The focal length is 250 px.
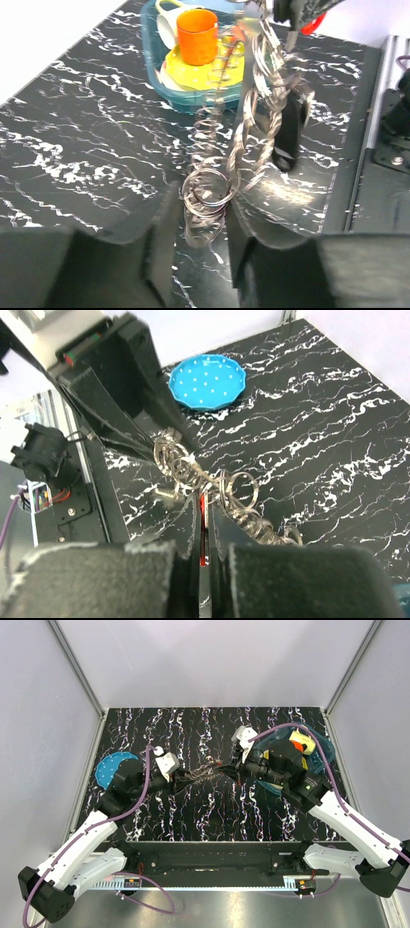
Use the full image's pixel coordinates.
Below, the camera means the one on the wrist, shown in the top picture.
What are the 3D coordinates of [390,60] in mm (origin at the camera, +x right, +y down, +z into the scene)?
(436, -225, 582)

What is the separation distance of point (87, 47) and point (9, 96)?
0.734 feet

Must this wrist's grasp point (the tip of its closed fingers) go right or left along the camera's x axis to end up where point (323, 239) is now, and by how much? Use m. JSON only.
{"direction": "right", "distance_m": 0.022}

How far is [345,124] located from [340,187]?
139mm

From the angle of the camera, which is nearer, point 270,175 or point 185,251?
point 185,251

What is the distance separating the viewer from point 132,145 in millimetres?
485

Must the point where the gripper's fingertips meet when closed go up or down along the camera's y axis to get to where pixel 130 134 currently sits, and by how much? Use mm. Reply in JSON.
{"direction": "up", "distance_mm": 62}

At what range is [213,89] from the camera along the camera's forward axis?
1.496 ft

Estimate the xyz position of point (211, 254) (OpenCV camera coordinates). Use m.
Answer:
(0.009, 0.148, 0.375)

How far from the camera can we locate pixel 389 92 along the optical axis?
522 millimetres

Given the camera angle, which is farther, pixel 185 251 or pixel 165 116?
pixel 165 116

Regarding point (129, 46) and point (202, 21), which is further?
point (129, 46)

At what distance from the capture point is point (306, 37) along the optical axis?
2.111ft

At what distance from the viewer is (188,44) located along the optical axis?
1.725 feet

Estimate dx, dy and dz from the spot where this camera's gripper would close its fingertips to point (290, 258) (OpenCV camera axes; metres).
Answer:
(0.019, 0.001, -0.100)

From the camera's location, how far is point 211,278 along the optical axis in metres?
0.359

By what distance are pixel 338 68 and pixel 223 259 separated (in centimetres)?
50.0

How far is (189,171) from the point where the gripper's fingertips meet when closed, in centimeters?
30.3

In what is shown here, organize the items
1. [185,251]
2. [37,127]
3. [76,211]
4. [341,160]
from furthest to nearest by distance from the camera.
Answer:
1. [37,127]
2. [341,160]
3. [76,211]
4. [185,251]

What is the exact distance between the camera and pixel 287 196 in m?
0.419

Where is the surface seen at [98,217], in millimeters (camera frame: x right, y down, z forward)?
(-177, 101, 412)

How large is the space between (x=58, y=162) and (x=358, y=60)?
27.53 inches

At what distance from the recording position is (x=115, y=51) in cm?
64.1

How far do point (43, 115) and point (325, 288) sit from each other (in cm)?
62.8

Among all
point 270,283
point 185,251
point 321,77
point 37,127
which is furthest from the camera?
point 321,77

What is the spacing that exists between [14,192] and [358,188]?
60.2 cm

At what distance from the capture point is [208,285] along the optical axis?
0.353 metres
